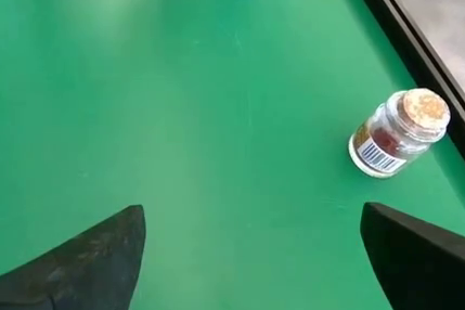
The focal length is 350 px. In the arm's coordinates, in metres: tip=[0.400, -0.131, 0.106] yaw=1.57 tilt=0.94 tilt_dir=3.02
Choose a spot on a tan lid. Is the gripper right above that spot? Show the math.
Tan lid: pixel (425, 106)
Going straight down, the gripper lands at: (202, 296)
Offset right in the picture ≈ 0.122 m
Offset up in the picture ≈ 0.100 m
Picture right, in the arm's axes = (cos(yaw), sin(yaw)) = (cos(1.57), sin(1.57)) = (0.001, 1.000)
Picture up, in the arm's axes = (-sin(yaw), cos(yaw)) = (-1.000, 0.001)
Move = offset right × picture right + offset up × picture up = 0.122 × (0.001, 1.000) + 0.100 × (-1.000, 0.001) = (-0.100, 0.122) m
Target = tip + move = (0.400, -0.131) + (-0.100, 0.122) = (0.300, -0.009) m
Distance to move = √((-0.100)² + 0.122²) = 0.158 m
Lined up (within 0.02 m)? 0.158 ≥ 0.02, so no
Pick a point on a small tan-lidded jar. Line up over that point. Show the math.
Small tan-lidded jar: pixel (405, 126)
Going straight down, the gripper lands at: (202, 296)
Offset right in the picture ≈ 0.112 m
Offset up in the picture ≈ 0.091 m
Picture right, in the arm's axes = (cos(yaw), sin(yaw)) = (cos(1.57), sin(1.57)) = (0.001, 1.000)
Picture up, in the arm's axes = (-sin(yaw), cos(yaw)) = (-1.000, 0.001)
Move = offset right × picture right + offset up × picture up = 0.112 × (0.001, 1.000) + 0.091 × (-1.000, 0.001) = (-0.091, 0.112) m
Target = tip + move = (0.400, -0.131) + (-0.091, 0.112) = (0.309, -0.019) m
Distance to move = √((-0.091)² + 0.112²) = 0.144 m
Lined up to begin with (within 0.02 m)? 0.144 ≥ 0.02, so no
